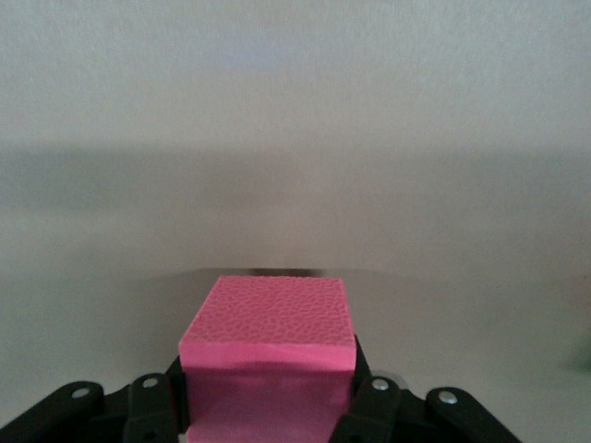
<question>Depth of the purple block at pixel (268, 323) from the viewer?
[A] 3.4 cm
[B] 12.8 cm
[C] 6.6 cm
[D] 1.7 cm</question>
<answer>[B] 12.8 cm</answer>
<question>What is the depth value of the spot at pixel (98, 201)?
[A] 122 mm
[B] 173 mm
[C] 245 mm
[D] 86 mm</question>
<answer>[B] 173 mm</answer>
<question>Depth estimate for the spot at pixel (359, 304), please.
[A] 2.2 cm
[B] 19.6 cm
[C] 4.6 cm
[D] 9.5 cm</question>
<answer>[B] 19.6 cm</answer>
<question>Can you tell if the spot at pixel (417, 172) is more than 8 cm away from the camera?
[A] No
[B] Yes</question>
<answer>[B] Yes</answer>
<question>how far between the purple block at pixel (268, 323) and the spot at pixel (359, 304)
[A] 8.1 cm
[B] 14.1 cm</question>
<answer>[A] 8.1 cm</answer>
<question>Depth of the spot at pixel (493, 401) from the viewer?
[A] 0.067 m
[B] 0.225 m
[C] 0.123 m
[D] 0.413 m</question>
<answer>[B] 0.225 m</answer>
